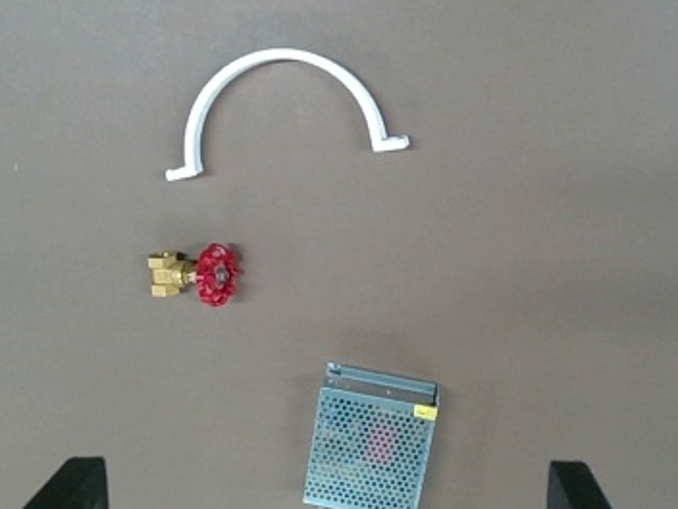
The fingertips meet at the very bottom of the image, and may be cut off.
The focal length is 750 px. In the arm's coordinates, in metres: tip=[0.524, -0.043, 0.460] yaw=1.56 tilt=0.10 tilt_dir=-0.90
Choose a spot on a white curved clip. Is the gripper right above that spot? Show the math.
White curved clip: pixel (382, 143)
Going straight down, the gripper lands at: (403, 211)
Offset right in the picture: about -0.016 m
Offset up in the picture: about 0.058 m
Picture right, in the arm's axes = (cos(yaw), sin(yaw)) = (cos(1.56), sin(1.56)) = (0.011, 1.000)
Picture up, in the arm's axes = (-sin(yaw), cos(yaw)) = (-1.000, 0.011)
Move = offset right * picture right + offset up * picture up = -0.016 * (0.011, 1.000) + 0.058 * (-1.000, 0.011) = (-0.058, -0.015) m
Goal = tip + move = (0.524, -0.043) + (-0.058, -0.015) = (0.466, -0.058) m
Distance to move = sqrt((-0.058)^2 + (-0.015)^2) = 0.060 m
Lined up (within 0.02 m)? 0.060 >= 0.02, so no
